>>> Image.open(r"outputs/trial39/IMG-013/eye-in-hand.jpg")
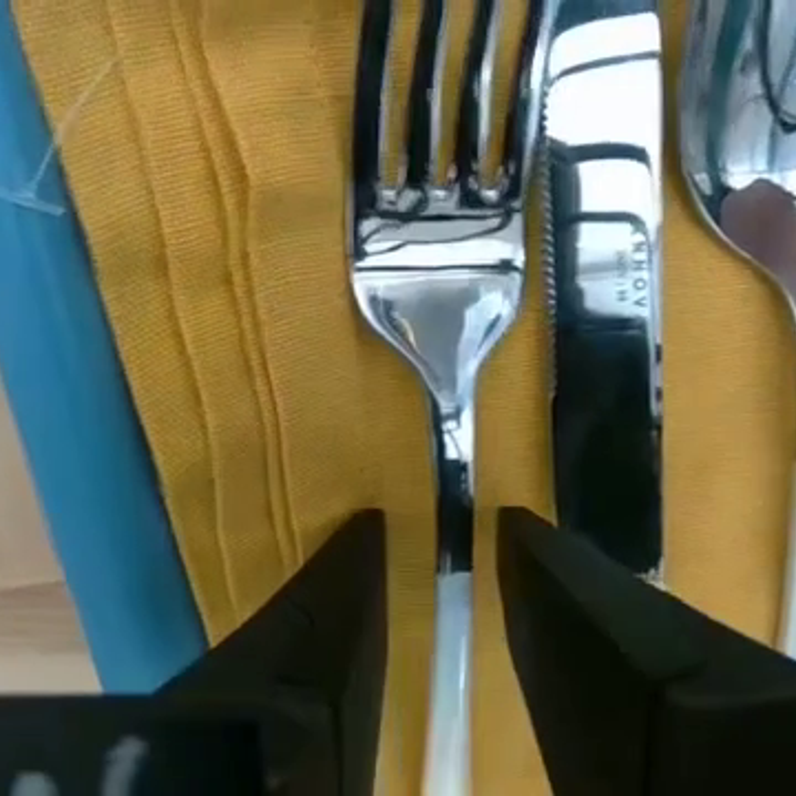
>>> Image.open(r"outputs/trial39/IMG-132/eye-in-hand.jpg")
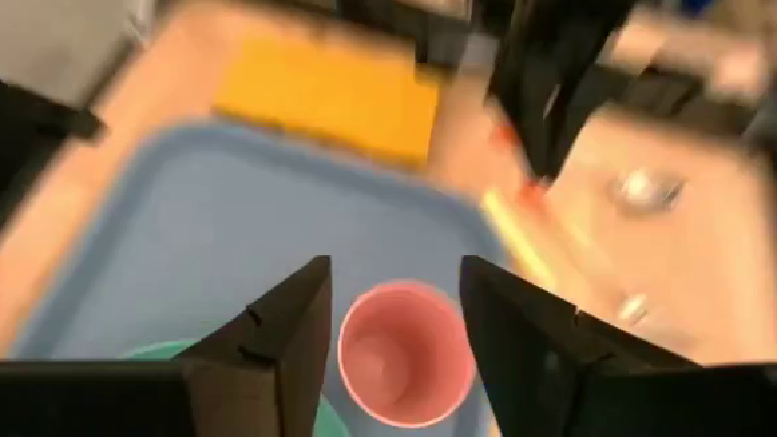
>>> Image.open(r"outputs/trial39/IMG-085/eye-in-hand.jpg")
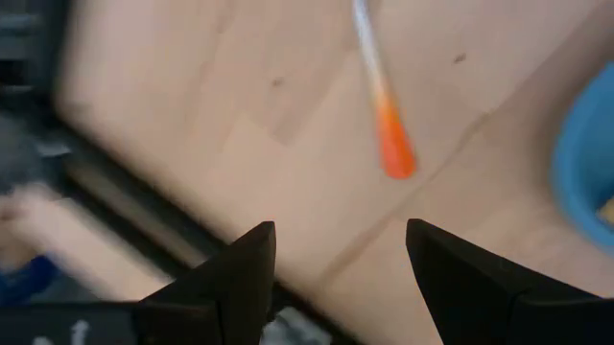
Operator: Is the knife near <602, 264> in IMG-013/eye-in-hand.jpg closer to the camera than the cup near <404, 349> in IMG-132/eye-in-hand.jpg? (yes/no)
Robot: yes
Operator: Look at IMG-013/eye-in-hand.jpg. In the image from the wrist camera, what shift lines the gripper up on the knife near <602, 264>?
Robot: right 2.2 cm, then up 4.0 cm
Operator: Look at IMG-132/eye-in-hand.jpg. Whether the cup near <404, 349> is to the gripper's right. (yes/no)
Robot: yes
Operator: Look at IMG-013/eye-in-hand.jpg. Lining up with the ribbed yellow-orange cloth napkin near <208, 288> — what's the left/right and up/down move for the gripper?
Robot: left 3.2 cm, then up 3.7 cm
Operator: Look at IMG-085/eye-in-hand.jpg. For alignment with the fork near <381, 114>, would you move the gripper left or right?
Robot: right
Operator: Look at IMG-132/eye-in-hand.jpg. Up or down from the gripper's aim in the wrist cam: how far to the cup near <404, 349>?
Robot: down 18.4 cm
